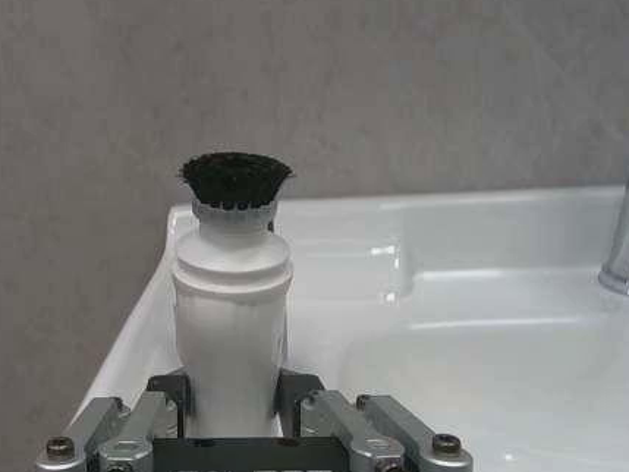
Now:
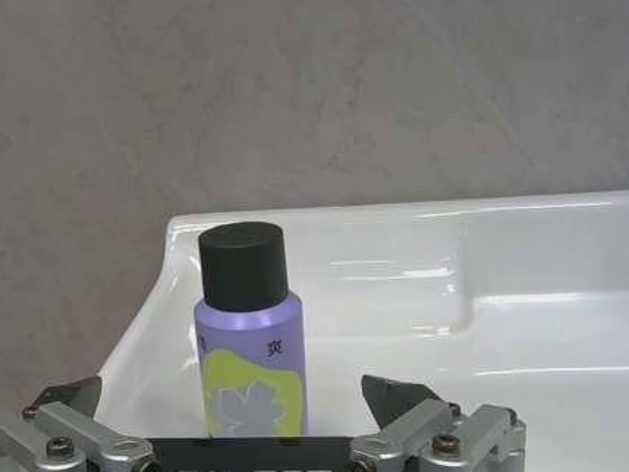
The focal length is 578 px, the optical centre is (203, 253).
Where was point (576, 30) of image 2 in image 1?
[492, 63]
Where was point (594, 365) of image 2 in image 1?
[501, 320]
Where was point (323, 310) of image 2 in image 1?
[296, 281]
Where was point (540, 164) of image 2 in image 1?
[466, 168]
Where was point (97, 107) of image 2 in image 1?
[111, 114]
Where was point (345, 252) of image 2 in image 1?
[313, 236]
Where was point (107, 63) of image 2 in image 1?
[121, 78]
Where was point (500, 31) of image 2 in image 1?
[435, 63]
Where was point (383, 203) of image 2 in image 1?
[344, 197]
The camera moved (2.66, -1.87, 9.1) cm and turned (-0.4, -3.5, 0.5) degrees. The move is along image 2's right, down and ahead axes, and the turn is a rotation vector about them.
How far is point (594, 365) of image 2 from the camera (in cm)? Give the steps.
Same point in image 1: (501, 320)
Lens distortion: small
Without the rotation = (501, 320) rotated by (0.4, 3.5, -0.5) degrees = (548, 315)
Disparity in y = 315 - 365 = -50 px
Pixels from centre = 315 - 253 = 62 px
Depth = (focal length × move down - pixels from centre × move ahead) / disparity = (578 × (-1.87) - 62 × 9.1) / (-50) = (-1080.86 - 564.2) / (-50) = -1645.06 / (-50) = 32.9 cm
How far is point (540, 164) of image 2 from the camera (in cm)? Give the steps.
Same point in image 1: (466, 168)
Lens distortion: small
Without the rotation = (466, 168) rotated by (0.4, 3.5, -0.5) degrees = (509, 159)
Disparity in x = 509 - 540 = -31 px
Pixels from centre = 509 - 203 = 306 px
Depth = (focal length × move right - pixels from centre × move ahead) / disparity = (578 × 2.66 - 306 × 9.1) / (-31) = (1537.48 - 2784.6) / (-31) = -1247.12 / (-31) = 40.2 cm
